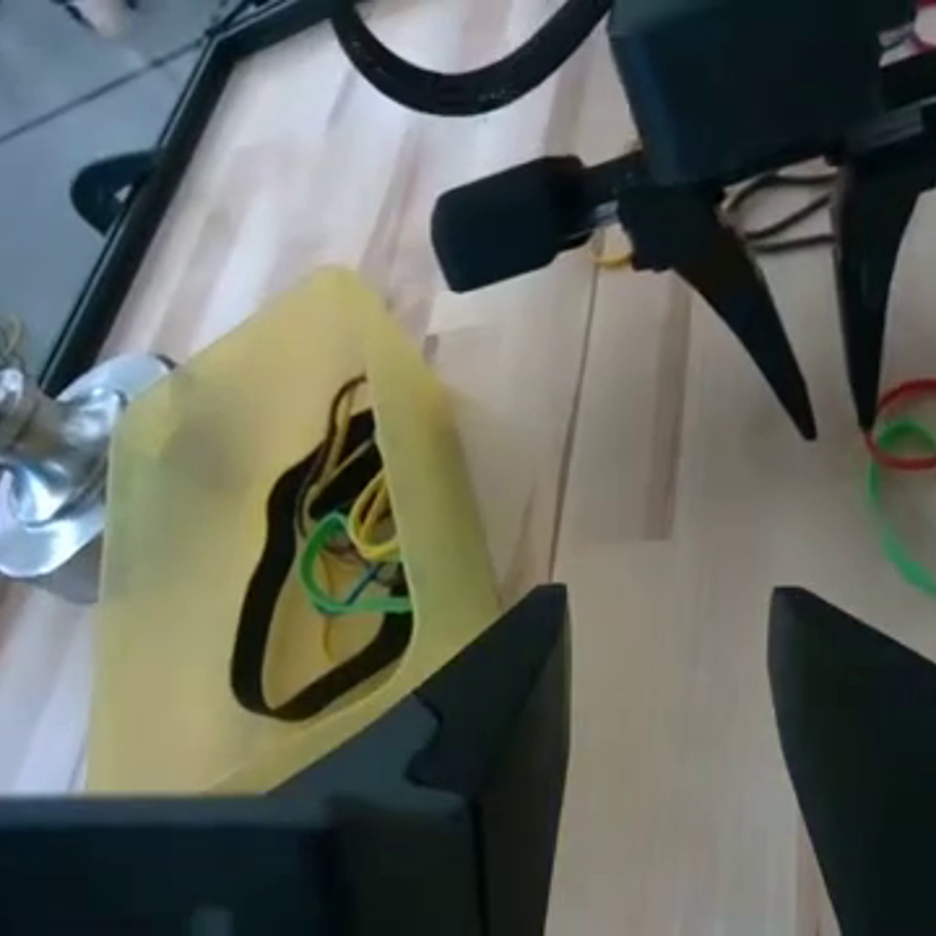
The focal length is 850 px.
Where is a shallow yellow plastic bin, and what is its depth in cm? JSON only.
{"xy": [227, 425], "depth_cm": 36.6}
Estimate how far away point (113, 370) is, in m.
0.43
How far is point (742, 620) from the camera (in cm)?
25.4
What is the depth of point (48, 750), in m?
0.37
